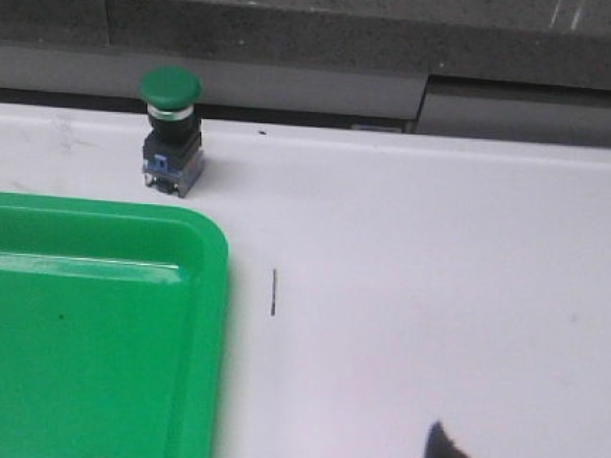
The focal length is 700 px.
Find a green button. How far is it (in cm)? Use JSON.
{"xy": [170, 88], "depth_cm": 42.5}
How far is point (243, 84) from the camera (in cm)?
51.3
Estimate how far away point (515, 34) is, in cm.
45.9
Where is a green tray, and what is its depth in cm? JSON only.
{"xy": [6, 339], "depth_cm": 39.1}
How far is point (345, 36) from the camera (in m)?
0.465
